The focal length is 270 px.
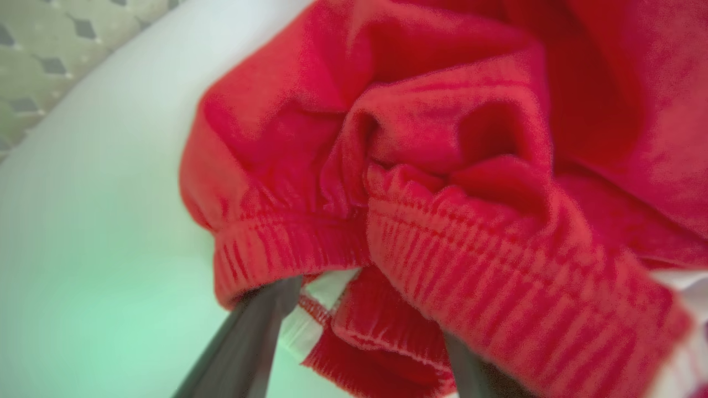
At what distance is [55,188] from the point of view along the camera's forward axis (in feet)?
0.342

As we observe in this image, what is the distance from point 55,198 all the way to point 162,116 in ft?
0.184

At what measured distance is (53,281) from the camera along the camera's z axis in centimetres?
10.8

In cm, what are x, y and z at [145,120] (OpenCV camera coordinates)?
(-8.5, -3.7, 10.7)

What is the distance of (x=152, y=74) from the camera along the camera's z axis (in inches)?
4.12

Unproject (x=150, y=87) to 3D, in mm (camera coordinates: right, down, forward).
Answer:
(-82, -50, 105)

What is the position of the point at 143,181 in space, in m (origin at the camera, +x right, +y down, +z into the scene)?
(-0.087, -0.012, 0.109)

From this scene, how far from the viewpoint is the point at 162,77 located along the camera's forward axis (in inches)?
4.13

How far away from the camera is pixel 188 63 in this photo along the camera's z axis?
10.5cm

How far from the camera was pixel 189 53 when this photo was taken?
104 millimetres

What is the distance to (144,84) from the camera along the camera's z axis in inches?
4.14

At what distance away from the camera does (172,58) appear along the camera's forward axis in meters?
0.104

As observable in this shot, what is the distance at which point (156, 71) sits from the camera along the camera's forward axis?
0.105m
